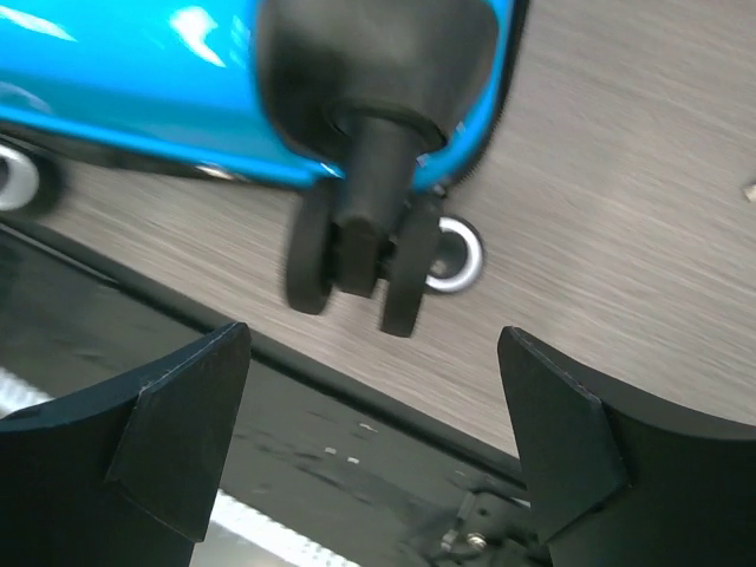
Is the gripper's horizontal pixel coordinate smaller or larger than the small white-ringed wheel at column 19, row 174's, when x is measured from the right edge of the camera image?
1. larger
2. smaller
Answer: 2.
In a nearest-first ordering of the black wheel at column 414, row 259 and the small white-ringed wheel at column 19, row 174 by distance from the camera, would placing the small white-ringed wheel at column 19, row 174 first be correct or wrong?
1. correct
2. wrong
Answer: 2.
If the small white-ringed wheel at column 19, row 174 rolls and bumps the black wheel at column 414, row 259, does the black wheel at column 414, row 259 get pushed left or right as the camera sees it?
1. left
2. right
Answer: 2.
